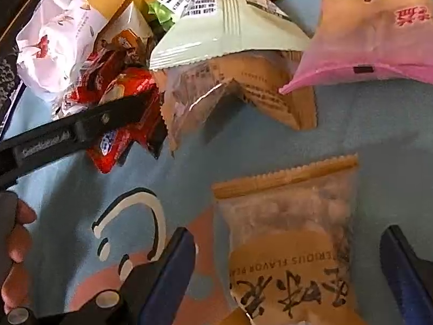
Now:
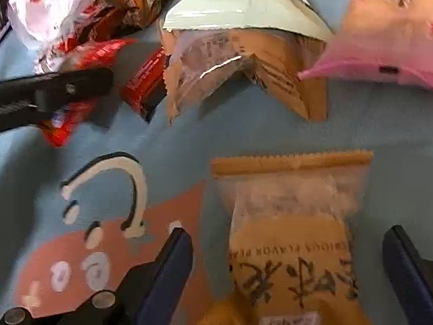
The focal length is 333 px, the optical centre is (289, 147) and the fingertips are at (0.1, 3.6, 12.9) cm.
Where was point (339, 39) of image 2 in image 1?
[313, 47]
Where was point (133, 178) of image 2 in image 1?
[153, 210]
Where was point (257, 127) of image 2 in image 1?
[253, 146]
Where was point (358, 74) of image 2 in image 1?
[338, 78]
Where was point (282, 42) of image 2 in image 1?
[262, 60]
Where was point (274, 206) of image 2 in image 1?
[266, 223]
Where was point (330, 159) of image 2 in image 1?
[317, 169]
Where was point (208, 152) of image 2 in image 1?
[211, 178]
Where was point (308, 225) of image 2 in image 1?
[296, 238]
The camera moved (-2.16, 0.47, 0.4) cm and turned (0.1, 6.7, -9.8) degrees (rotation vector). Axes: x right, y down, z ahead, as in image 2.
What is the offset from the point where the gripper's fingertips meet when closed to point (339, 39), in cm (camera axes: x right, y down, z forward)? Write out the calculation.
In image 1: (313, 47)
Lens distortion: small
Corrected for the turn = (313, 47) rotated by (-0.1, -6.7, 9.8) degrees = (291, 50)
Disparity in x = 291 - 339 = -48 px
Pixels from centre = 291 - 289 = 2 px
Depth = (focal length * move right - pixels from centre * move ahead) / disparity = (333 * (-2.16) - 2 * 0.4) / (-48) = (-719.28 - 0.8) / (-48) = -720.08 / (-48) = 15.0 cm
Right of the camera: about 2.4 cm
Down from the camera: about -5.1 cm
Offset = (right, down, depth) - fingertips = (2.4, -5.1, 15.0) - (0.1, 3.6, 12.9) = (2.3, -8.7, 2.1) cm
Is that point where the fingertips would close? no
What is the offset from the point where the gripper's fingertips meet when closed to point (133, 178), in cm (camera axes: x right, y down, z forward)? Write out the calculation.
In image 1: (153, 210)
Lens distortion: large, but it has little effect on this depth
Corrected for the turn = (153, 210) rotated by (-0.1, -6.7, 9.8) degrees = (96, 185)
Disparity in x = 96 - 133 = -37 px
Pixels from centre = 96 - 289 = -193 px
Depth = (focal length * move right - pixels from centre * move ahead) / disparity = (333 * (-2.16) - (-193) * 0.4) / (-37) = (-719.28 - (-77.2)) / (-37) = -642.08 / (-37) = 17.4 cm
Right of the camera: about -8.9 cm
Down from the camera: about 1.7 cm
Offset = (right, down, depth) - fingertips = (-8.9, 1.7, 17.4) - (0.1, 3.6, 12.9) = (-9.0, -1.9, 4.5) cm
Is that point where the fingertips would close? no
